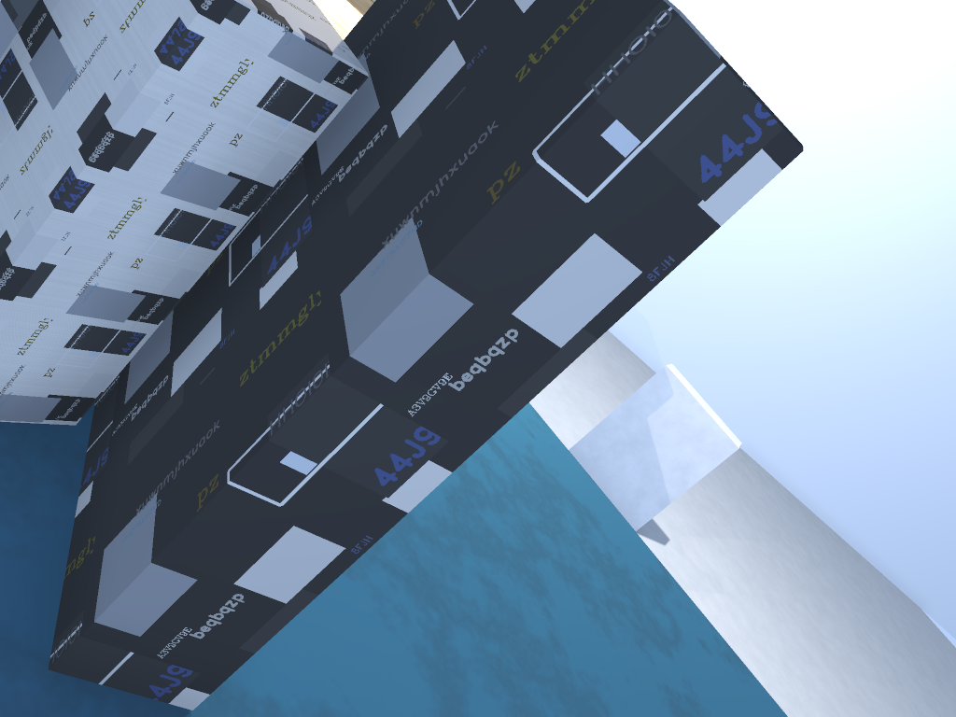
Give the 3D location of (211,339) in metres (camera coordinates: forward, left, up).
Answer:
(0.339, 0.097, 0.007)

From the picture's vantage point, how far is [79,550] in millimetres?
337

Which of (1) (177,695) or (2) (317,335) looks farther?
(1) (177,695)

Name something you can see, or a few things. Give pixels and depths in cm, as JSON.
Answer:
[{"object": "box", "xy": [394, 314], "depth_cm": 24.7}]

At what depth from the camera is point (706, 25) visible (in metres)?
3.28

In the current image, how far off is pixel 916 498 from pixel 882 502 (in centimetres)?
14.5

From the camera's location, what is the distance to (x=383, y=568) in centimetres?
48.0

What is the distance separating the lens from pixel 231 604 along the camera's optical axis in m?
0.30

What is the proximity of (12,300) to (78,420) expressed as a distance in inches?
3.40

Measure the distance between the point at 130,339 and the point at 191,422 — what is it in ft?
0.24

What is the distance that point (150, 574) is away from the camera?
0.29 meters

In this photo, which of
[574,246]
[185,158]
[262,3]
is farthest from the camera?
[185,158]

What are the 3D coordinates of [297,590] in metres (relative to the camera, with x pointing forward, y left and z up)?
(0.307, 0.059, -0.076)

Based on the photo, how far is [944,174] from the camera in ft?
11.48

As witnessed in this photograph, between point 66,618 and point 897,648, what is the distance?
387.5cm

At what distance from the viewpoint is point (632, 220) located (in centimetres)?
24.4

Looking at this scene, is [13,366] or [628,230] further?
[13,366]

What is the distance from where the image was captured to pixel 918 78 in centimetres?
334.6
